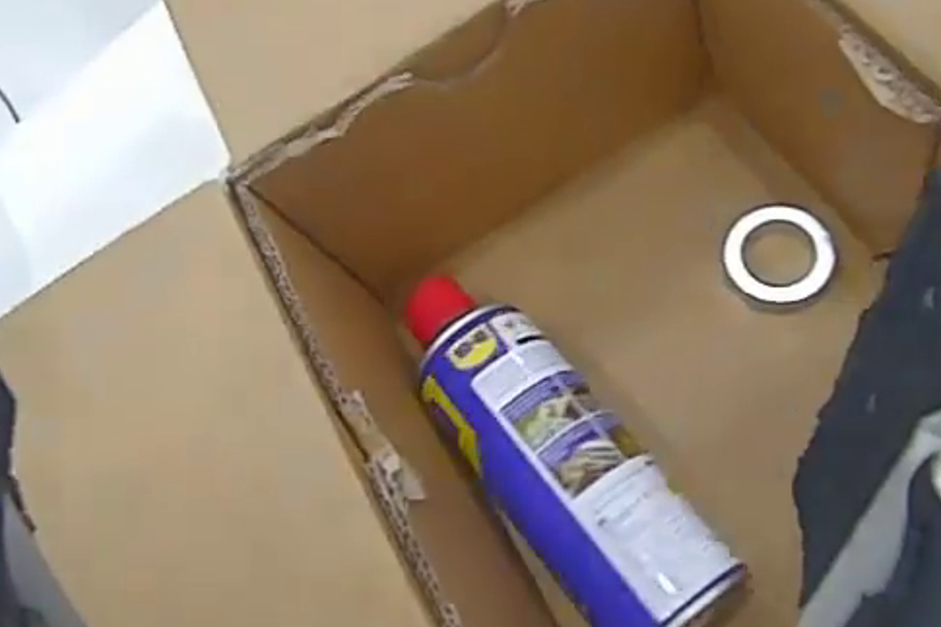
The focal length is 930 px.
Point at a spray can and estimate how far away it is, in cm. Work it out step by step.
Position in the image: (575, 497)
Opposite edges: (496, 513), (613, 415)
Apparent span = sqrt((613 - 496)^2 + (513 - 415)^2) = 153 px
True span: about 6.6 cm
Distance = focal length * true span / apparent span = 930 * 6.6 / 153 = 40.1 cm
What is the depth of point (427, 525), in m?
0.321
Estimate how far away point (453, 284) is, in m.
0.480
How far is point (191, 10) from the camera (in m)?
0.437
